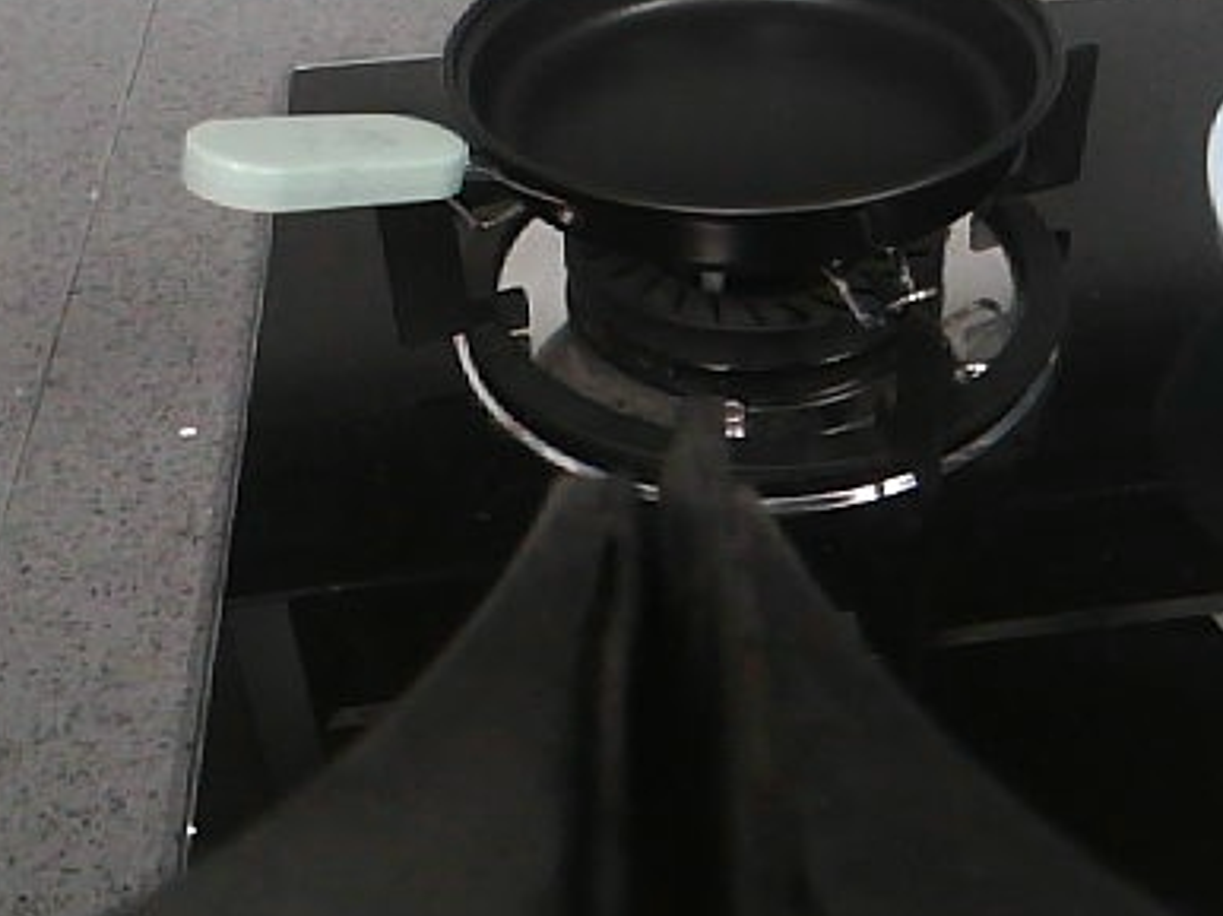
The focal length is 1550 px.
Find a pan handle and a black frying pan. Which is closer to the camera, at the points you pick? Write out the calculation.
Pan handle: at (334, 163), depth: about 32.6 cm
Black frying pan: at (749, 93), depth: about 45.3 cm
Depths: 32.6 < 45.3
Closer: pan handle
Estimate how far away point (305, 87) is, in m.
0.580
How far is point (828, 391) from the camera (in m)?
0.408
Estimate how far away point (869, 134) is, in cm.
43.1
